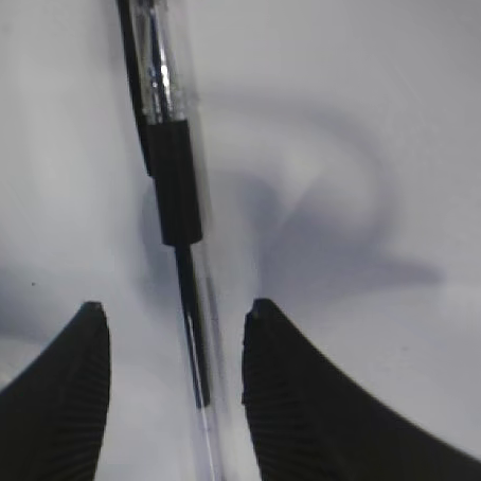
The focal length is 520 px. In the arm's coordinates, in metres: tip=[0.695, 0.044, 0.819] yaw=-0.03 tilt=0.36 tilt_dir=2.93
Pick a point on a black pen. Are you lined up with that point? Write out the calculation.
Black pen: pixel (158, 96)
Going straight down, the gripper lands at: (191, 285)
Error right in the image ≈ -0.009 m
Error up in the image ≈ 0.048 m
Image right, in the arm's axes = (cos(yaw), sin(yaw)) = (cos(-0.03), sin(-0.03)) = (1.000, -0.030)
Image up, in the arm's axes = (-sin(yaw), cos(yaw)) = (0.030, 1.000)
Move = error right · image right + error up · image up = -0.009 · (1.000, -0.030) + 0.048 · (0.030, 1.000) = (-0.008, 0.048) m
Goal = tip + move = (0.695, 0.044) + (-0.008, 0.048) = (0.687, 0.092) m
Distance to move = √((-0.008)² + 0.048²) = 0.049 m
Lined up (within 0.02 m)? 0.049 ≥ 0.02, so no
